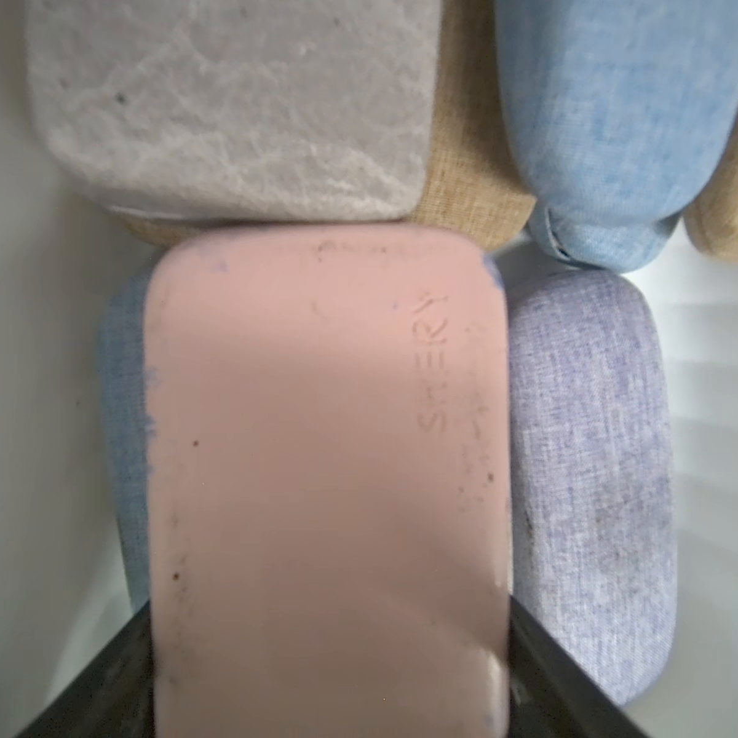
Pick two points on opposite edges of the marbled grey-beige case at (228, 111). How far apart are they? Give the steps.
True size: about 6.4 cm
Edges: (33, 111), (432, 111)
Size in the image = 432 - 33 = 399 px
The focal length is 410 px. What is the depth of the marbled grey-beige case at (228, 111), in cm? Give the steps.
Distance = focal length * true size / size in the image = 410 * 6.4 / 399 = 6.6 cm
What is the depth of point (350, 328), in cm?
6.8
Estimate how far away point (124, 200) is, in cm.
7.1
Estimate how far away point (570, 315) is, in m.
0.135
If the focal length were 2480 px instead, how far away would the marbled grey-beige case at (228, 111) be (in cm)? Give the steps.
Distance = focal length * true size / size in the image = 2480 * 6.4 / 399 = 39.8 cm
